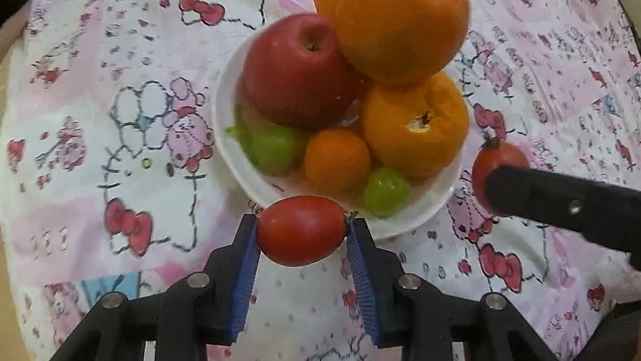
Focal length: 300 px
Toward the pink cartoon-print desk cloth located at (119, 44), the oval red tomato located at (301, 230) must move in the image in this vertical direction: up.
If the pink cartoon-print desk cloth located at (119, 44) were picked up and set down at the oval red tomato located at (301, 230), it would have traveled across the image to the right.
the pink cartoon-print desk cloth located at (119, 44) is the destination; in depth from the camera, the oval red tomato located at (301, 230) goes farther
